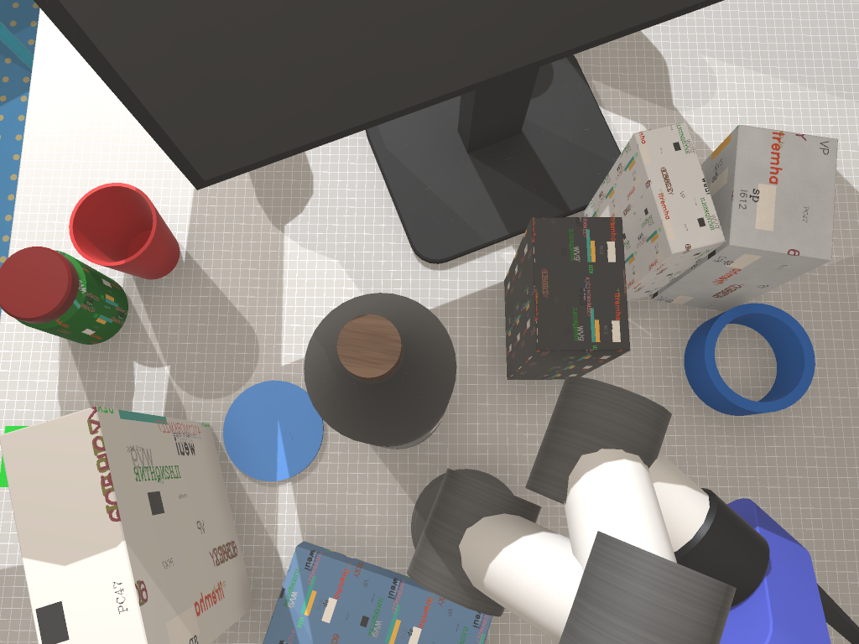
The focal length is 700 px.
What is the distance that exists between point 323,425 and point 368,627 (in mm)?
172

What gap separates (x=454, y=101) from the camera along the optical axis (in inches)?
26.60

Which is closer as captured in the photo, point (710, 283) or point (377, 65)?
point (377, 65)

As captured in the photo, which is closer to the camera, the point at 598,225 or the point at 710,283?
the point at 598,225

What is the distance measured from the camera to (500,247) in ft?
2.160

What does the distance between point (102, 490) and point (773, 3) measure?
74.7cm

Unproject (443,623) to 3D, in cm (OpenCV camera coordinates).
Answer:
(1.1, 24.1, 55.9)

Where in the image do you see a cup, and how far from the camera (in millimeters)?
(123,231), 638 millimeters

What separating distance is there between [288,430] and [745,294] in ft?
1.342

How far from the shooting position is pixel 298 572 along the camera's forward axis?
567mm

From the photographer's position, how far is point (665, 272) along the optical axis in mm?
551

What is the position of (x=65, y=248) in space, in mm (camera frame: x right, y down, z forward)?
(-343, -69, 657)

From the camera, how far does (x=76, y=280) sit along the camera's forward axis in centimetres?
55.2

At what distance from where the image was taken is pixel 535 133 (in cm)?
67.0

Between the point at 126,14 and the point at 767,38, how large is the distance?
0.624m

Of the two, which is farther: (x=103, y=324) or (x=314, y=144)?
(x=103, y=324)

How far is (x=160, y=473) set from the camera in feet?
1.567

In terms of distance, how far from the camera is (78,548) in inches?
15.54
